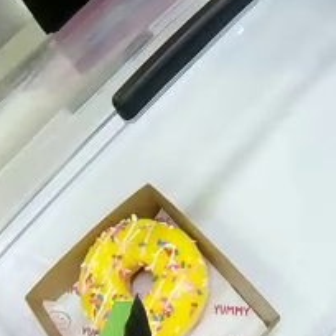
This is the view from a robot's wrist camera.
- Range to the yellow donut at (144, 280)? Give it in cm. No need to be exact. Spell it out.
- forty-four centimetres
- Estimate the real-world distance between the yellow donut at (144, 280) and the spot at pixel (84, 80). Give it in cm. No need to be exact. Spell it out.
- nineteen centimetres
- how far away is the spot at pixel (84, 126) from the camera in this shot
Give it in cm. No need to be exact. Spell it out.
- twenty-eight centimetres
